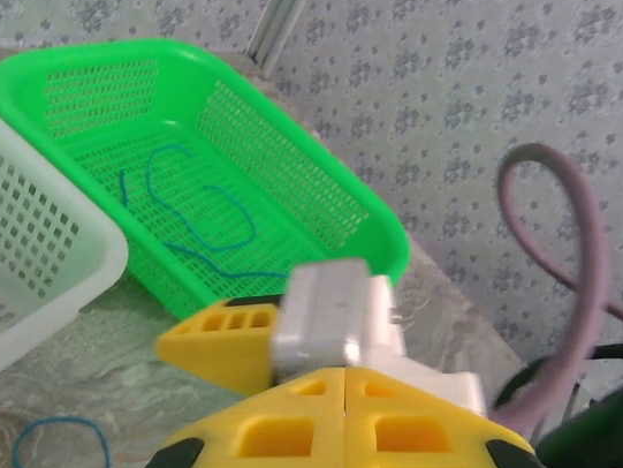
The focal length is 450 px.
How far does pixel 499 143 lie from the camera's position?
63.6 cm

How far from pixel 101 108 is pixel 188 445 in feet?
1.637

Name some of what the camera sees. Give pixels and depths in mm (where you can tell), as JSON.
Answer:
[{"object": "green basket", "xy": [343, 206], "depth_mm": 530}, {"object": "thick mauve hose", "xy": [580, 293]}]

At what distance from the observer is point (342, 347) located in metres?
0.115

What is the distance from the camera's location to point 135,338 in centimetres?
38.9

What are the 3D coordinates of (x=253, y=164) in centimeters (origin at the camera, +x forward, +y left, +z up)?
(56.2, 7.1, 8.6)

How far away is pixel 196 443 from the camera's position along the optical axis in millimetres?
64

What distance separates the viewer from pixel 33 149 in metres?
0.327

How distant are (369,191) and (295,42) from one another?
0.430m

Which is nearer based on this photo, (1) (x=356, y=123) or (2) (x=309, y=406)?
(2) (x=309, y=406)

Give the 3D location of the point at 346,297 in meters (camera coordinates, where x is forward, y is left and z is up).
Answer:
(0.129, -0.010, -0.018)

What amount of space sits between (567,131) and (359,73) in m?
0.338

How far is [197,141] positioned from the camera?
1.885 ft

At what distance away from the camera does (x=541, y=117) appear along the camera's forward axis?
23.25 inches

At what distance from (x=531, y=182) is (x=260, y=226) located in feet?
1.268

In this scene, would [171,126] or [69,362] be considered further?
[171,126]

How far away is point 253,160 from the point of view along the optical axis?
22.07 inches

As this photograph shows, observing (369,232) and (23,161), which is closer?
(23,161)
